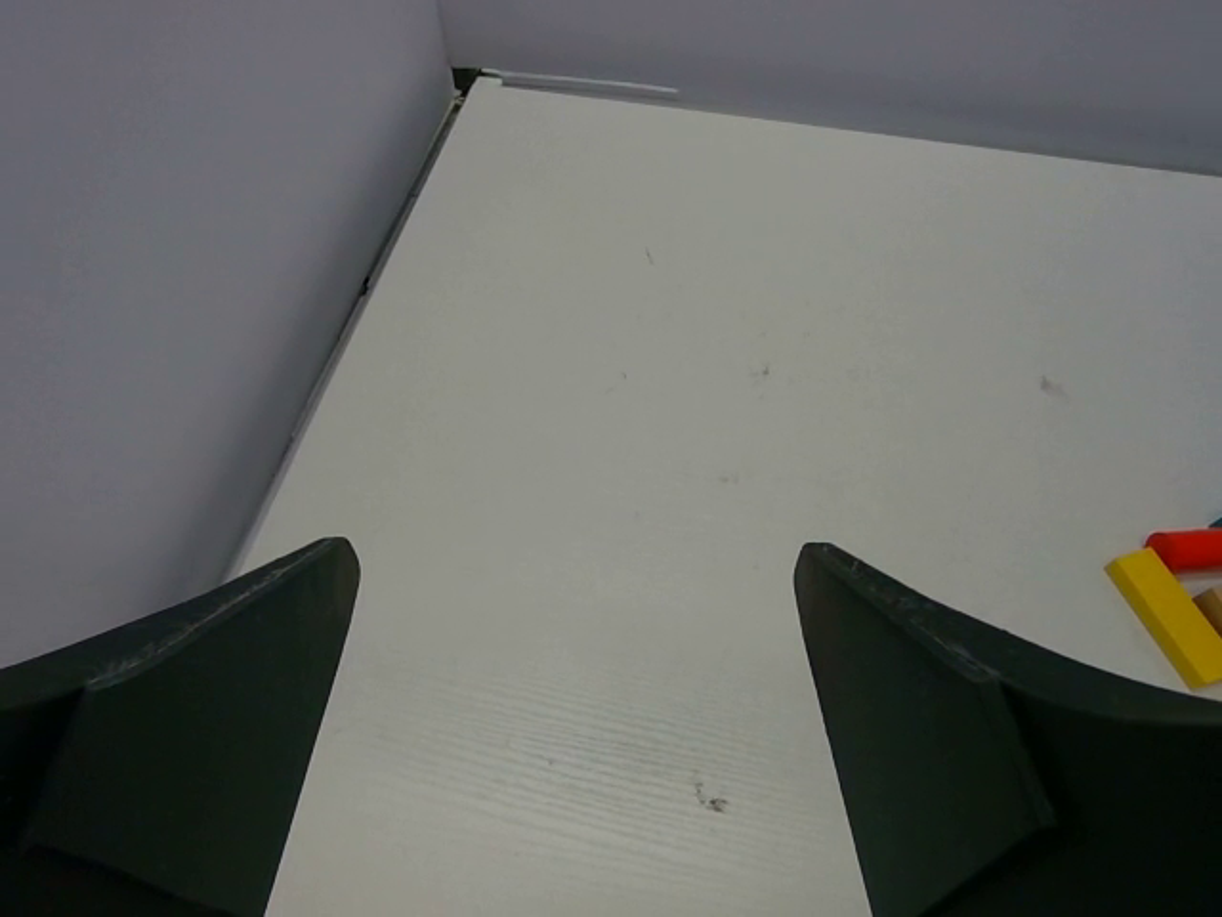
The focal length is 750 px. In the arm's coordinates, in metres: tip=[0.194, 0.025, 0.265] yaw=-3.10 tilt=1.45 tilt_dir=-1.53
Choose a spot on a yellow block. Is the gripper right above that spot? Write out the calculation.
Yellow block: pixel (1165, 612)
Going straight down, the gripper lands at: (593, 786)
Gap right in the picture ≈ 0.313 m
Gap up in the picture ≈ 0.085 m
Picture right, in the arm's axes = (cos(yaw), sin(yaw)) = (cos(-3.10), sin(-3.10)) = (-0.999, -0.042)
Picture up, in the arm's axes = (-sin(yaw), cos(yaw)) = (0.042, -0.999)
Move = gap right * picture right + gap up * picture up = 0.313 * (-0.999, -0.042) + 0.085 * (0.042, -0.999) = (-0.309, -0.098) m
Target = tip + move = (0.194, 0.025) + (-0.309, -0.098) = (-0.115, -0.073) m
Distance to move = sqrt((-0.309)^2 + (-0.098)^2) = 0.324 m
Lined up (within 0.02 m)? 0.324 >= 0.02, so no
